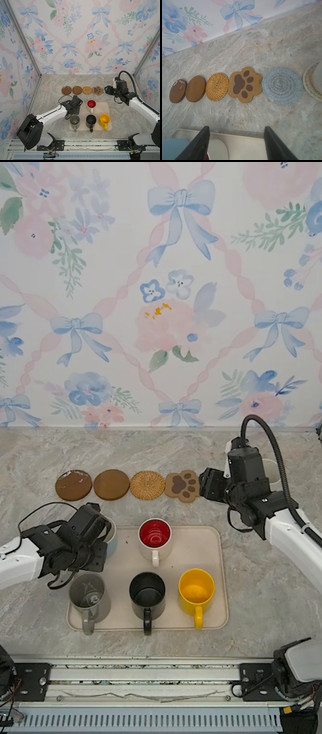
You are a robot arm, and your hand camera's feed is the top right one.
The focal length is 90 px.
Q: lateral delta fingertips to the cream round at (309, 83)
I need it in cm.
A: right by 19.2 cm
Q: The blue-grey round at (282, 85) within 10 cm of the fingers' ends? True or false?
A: false
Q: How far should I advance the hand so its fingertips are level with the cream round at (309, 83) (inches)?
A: approximately 5.5 in
